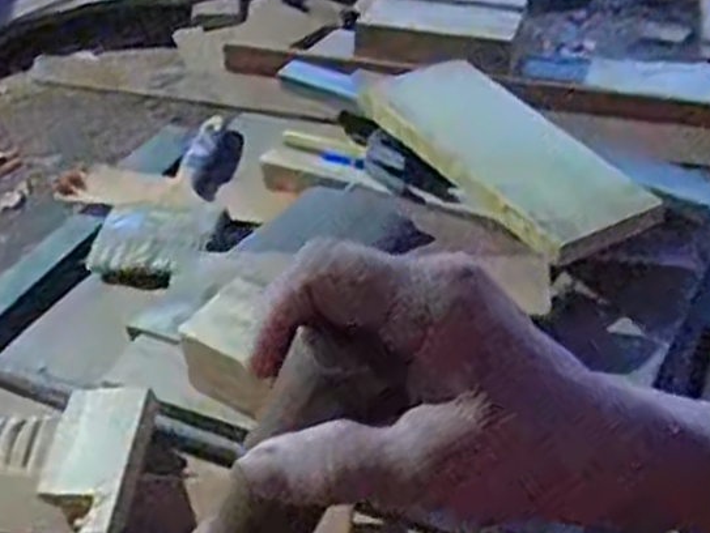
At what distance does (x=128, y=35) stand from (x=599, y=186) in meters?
2.16

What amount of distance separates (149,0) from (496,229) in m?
2.17

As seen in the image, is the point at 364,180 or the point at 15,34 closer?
the point at 364,180

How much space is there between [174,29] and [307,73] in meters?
1.91

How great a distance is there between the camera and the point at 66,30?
265.3 centimetres

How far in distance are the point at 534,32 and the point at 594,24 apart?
0.19 m

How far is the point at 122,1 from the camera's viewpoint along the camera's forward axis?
8.780 ft

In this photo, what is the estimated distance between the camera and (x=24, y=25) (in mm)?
2638

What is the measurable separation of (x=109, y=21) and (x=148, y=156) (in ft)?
6.04

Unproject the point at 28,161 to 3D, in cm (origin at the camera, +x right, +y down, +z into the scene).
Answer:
(-73.1, -23.5, 222.0)

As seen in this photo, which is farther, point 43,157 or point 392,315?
point 43,157

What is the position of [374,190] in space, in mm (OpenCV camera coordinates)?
(15, -60, 776)

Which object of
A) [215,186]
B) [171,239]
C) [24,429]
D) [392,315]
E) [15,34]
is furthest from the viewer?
[15,34]

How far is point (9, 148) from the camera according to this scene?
2293 mm

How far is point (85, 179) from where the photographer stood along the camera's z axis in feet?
2.87

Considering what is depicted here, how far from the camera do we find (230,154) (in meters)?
0.90

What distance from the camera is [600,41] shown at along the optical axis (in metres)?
2.64

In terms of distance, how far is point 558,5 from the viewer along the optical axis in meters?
2.67

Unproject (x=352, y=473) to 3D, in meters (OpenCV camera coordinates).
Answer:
(-0.001, 0.056, 0.264)

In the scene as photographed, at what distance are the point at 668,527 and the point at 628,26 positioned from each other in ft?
7.51

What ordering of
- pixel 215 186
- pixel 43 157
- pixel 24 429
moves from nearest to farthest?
1. pixel 24 429
2. pixel 215 186
3. pixel 43 157

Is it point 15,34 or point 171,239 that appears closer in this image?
point 171,239

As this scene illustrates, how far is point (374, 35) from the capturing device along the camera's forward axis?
3.110ft
